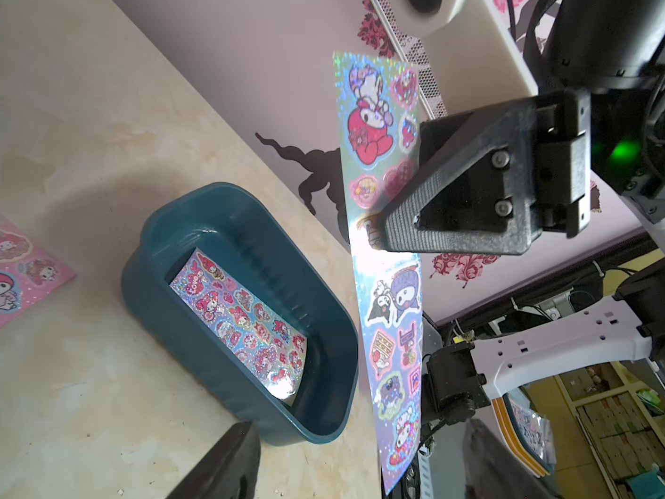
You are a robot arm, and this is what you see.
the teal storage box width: 16.7cm
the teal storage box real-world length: 24.1cm
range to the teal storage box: 35.3cm
